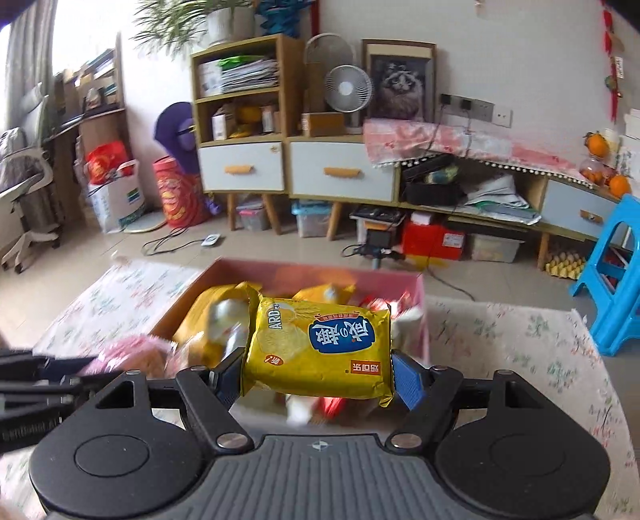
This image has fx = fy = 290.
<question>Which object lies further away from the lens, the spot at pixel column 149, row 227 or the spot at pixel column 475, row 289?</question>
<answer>the spot at pixel column 149, row 227</answer>
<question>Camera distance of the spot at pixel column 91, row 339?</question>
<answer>298 millimeters</answer>
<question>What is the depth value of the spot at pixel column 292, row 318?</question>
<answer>135 millimeters</answer>
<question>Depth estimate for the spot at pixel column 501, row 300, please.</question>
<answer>839 millimeters</answer>
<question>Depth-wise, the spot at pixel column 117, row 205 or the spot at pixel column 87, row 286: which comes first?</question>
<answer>the spot at pixel column 87, row 286</answer>
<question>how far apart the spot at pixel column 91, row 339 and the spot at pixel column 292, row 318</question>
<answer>336 millimeters</answer>
